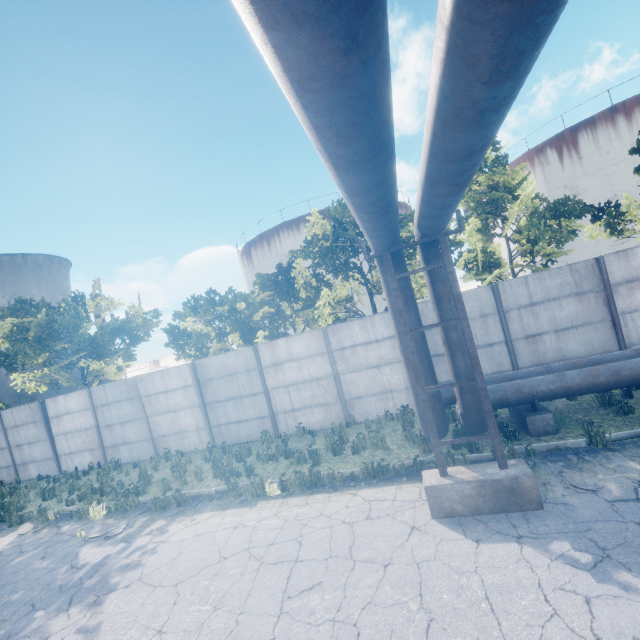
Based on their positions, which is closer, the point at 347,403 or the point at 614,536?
the point at 614,536

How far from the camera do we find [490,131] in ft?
7.54

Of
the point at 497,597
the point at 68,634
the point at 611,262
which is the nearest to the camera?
the point at 497,597

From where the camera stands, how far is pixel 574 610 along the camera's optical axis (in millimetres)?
3566

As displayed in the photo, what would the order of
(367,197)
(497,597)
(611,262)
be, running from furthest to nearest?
(611,262), (497,597), (367,197)

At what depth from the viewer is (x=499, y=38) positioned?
145 centimetres

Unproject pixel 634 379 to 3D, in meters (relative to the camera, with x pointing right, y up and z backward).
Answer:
(6.86, -1.30, -6.98)

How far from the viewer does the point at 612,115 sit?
2409 inches

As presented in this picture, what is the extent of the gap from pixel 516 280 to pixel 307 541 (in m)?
9.28

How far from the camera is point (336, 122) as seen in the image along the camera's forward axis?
1.74m

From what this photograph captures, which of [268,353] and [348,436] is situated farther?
[268,353]

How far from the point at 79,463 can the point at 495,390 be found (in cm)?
1801

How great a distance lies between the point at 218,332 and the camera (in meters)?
22.5

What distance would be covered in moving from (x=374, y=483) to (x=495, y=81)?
753 cm

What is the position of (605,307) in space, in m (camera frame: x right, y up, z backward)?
(8.49, 0.37, -9.52)

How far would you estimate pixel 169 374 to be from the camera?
43.9 feet

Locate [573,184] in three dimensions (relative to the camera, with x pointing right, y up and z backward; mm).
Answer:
(52978, 28317, -66875)

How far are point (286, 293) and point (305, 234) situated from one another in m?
64.7

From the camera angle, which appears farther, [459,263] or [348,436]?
[459,263]

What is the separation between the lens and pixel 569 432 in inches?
289

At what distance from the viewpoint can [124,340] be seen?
17.9 m

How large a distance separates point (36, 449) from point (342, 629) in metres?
18.5

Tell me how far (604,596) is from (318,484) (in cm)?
550
